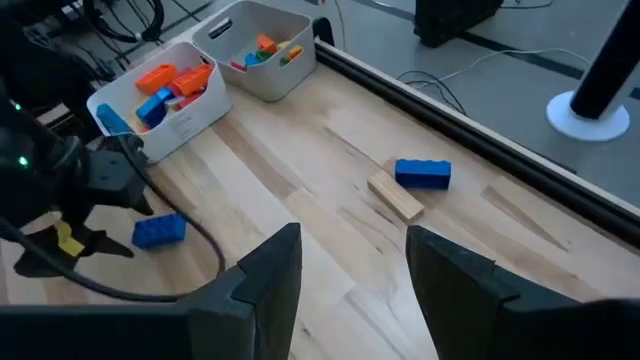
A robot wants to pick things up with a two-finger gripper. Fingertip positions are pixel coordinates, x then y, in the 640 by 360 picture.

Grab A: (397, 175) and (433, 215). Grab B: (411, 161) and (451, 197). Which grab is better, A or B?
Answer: B

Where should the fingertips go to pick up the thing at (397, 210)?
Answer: [[393, 162], [437, 213]]

